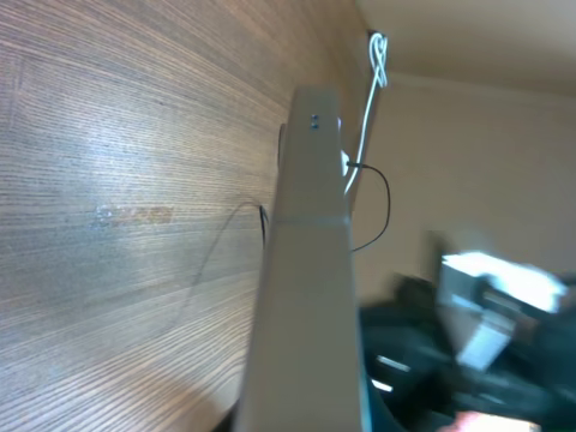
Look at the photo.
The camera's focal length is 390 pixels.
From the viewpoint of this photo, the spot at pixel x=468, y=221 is 946 mm away.
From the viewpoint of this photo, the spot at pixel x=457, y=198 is 952 mm away.
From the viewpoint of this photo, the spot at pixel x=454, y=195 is 955 mm away.
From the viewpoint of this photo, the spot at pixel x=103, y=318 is 327 mm away.
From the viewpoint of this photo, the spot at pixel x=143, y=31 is 292 mm away.
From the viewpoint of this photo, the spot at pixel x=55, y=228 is 269 mm away.
